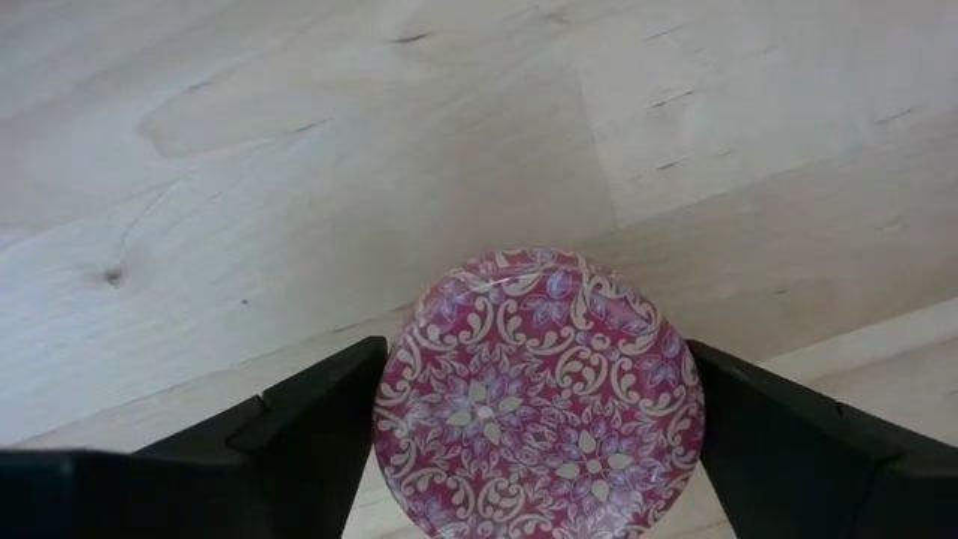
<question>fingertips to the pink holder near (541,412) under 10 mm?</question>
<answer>No.</answer>
